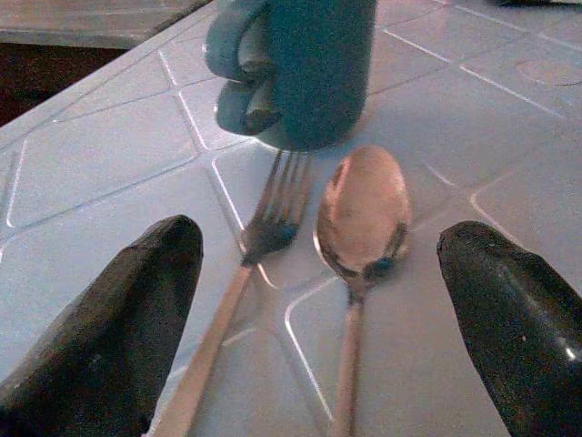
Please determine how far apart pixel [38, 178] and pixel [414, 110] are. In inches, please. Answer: 8.8
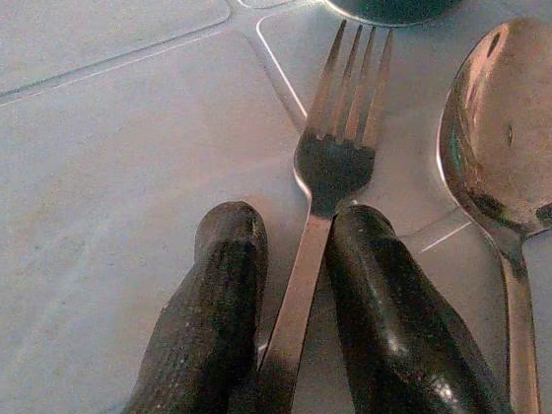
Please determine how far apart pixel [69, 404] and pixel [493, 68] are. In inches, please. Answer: 5.4
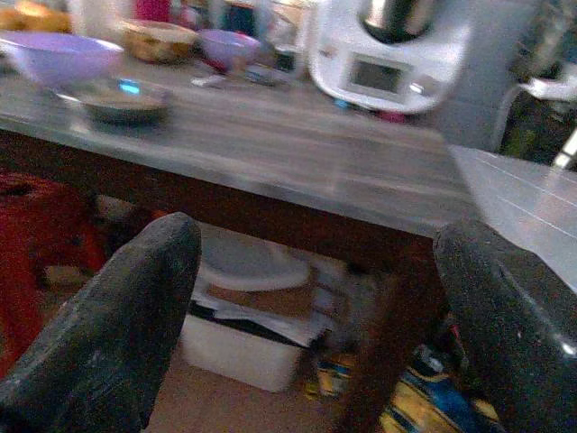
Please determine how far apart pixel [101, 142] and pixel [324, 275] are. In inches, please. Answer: 26.0
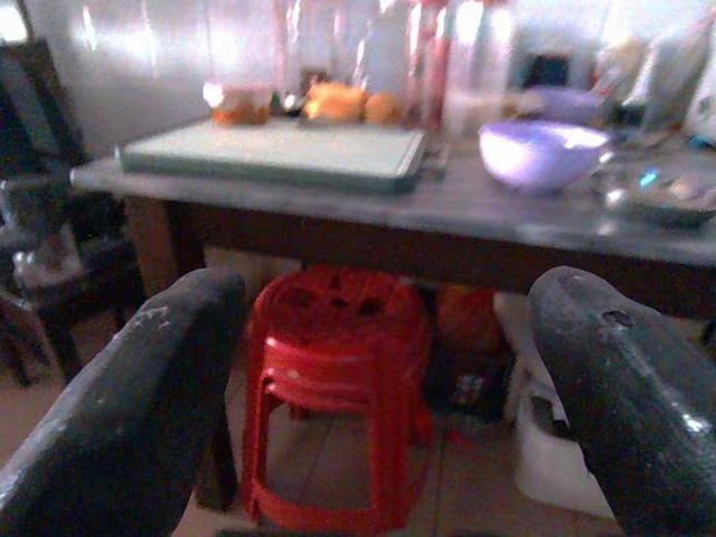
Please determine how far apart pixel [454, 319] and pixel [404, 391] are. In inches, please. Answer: 15.0
